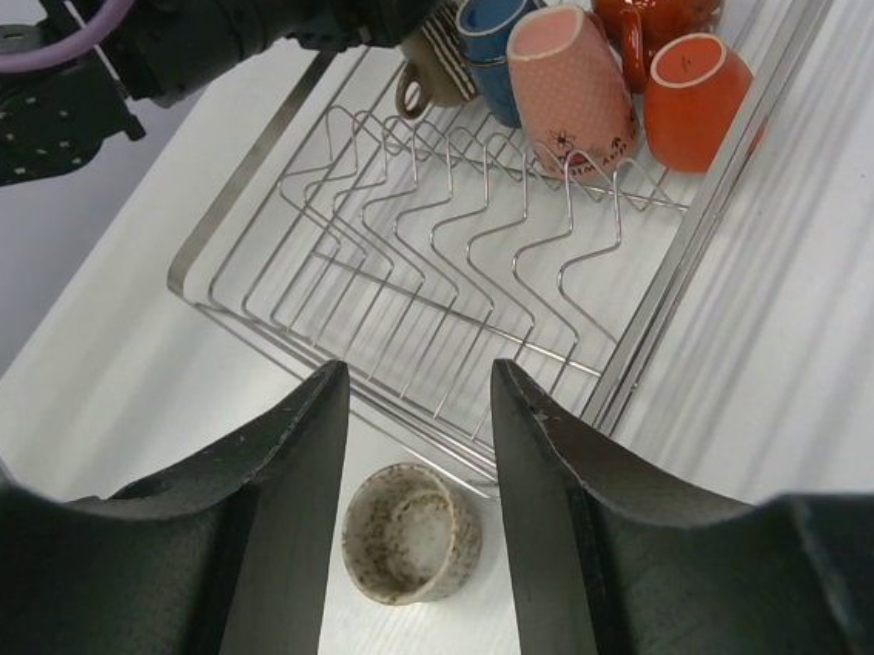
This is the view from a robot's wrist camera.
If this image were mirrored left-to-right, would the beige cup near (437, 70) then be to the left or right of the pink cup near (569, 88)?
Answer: right
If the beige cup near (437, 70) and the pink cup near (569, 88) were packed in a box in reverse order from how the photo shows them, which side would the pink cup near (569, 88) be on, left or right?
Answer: left
